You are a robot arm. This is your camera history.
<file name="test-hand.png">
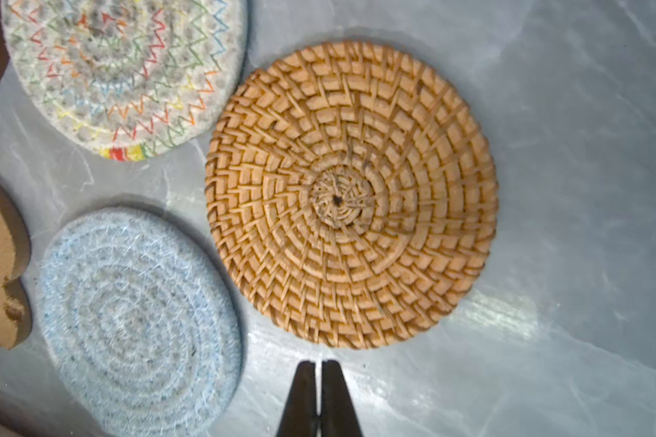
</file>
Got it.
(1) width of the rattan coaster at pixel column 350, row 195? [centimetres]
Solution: 10.6
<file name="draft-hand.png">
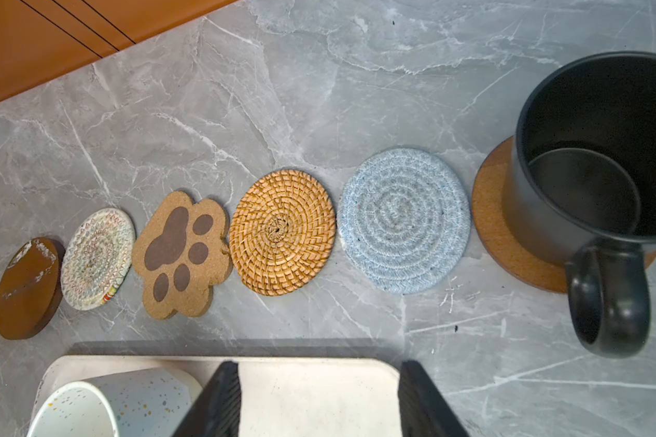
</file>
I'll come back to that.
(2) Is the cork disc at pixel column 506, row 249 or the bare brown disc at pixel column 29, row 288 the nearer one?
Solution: cork disc
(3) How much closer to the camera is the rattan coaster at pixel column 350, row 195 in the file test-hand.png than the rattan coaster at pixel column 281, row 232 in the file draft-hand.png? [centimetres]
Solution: 18.5
